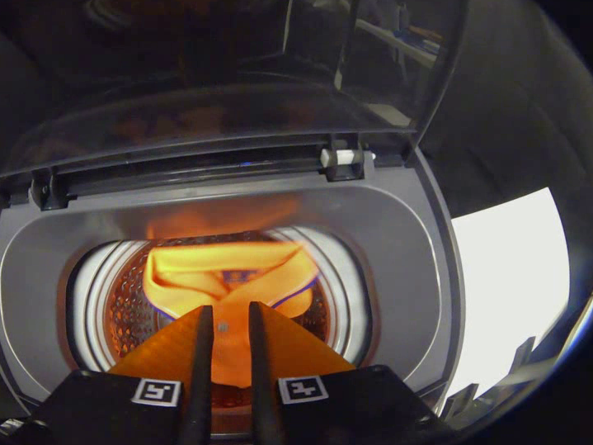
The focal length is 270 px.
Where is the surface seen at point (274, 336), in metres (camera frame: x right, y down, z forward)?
(-0.008, 0.062, 0.118)

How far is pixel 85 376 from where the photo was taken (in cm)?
5.6

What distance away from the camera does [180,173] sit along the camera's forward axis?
0.17 meters

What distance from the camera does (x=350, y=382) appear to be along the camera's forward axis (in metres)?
0.08

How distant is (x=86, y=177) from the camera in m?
0.15

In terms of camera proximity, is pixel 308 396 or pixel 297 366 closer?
pixel 308 396

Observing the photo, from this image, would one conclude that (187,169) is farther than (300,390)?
Yes

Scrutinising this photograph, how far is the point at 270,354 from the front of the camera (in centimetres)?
10.2

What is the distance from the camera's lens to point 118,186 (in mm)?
156

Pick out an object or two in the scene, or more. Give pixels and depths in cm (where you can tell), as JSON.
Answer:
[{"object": "orange garment", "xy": [228, 272]}, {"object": "washing machine", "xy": [25, 284]}, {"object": "drum", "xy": [124, 309]}, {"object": "small square black-and-white marker", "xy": [156, 392], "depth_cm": 6.1}, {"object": "tinted see-through lid", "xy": [207, 36]}]

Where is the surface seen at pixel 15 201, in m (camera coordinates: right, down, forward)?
(-0.234, -0.015, 0.135)

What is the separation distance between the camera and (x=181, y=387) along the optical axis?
69 millimetres

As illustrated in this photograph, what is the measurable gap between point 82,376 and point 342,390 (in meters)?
0.09

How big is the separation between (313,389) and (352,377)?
1.5 cm

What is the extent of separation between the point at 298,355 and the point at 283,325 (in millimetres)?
28

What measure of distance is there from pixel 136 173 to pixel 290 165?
0.11 m

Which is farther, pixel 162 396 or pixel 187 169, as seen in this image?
pixel 187 169

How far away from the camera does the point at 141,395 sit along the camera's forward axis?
0.06 meters
